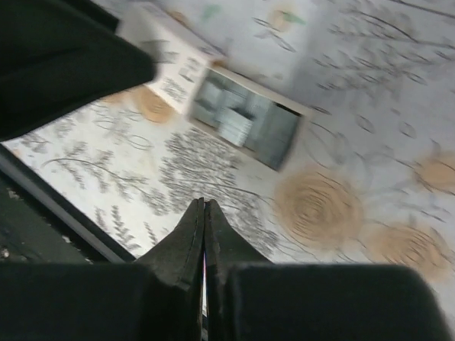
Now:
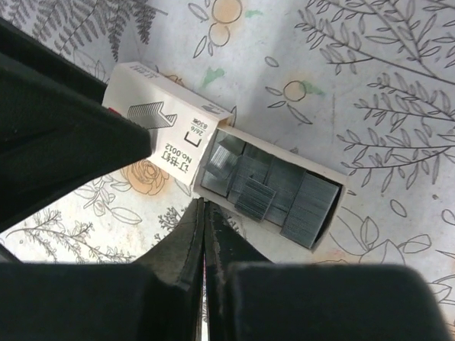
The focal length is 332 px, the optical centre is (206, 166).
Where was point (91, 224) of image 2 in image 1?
[111, 152]
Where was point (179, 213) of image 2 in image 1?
[181, 137]
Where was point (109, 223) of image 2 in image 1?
[126, 150]
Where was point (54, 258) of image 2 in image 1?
[81, 184]
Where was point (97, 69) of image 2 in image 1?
[114, 10]
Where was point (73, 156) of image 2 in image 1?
[89, 75]
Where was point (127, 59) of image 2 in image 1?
out of view
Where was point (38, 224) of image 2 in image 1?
[67, 154]
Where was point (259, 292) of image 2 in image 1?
on the gripper
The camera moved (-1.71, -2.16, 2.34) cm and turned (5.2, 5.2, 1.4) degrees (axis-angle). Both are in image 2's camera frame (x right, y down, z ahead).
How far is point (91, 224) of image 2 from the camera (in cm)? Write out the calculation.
In image 1: (111, 152)
Lens distortion: small
Corrected for the turn = (111, 152) rotated by (-5.2, -5.2, -1.4) degrees = (77, 185)
Parallax in y = 185 - 224 = -39 px
Pixels from centre = 185 - 166 = 19 px
Depth = (focal length · move down - pixels from centre · move ahead) / parallax = (332 · (-2.16) - 19 · 2.34) / (-39) = (-717.12 - 44.46) / (-39) = -761.58 / (-39) = 19.5 cm
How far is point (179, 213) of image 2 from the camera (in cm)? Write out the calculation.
In image 1: (181, 137)
Lens distortion: small
Corrected for the turn = (181, 137) rotated by (-5.2, -5.2, -1.4) degrees = (150, 168)
Parallax in y = 168 - 213 = -45 px
Pixels from centre = 168 - 166 = 2 px
Depth = (focal length · move down - pixels from centre · move ahead) / parallax = (332 · (-2.16) - 2 · 2.34) / (-45) = (-717.12 - 4.68) / (-45) = -721.8 / (-45) = 16.0 cm
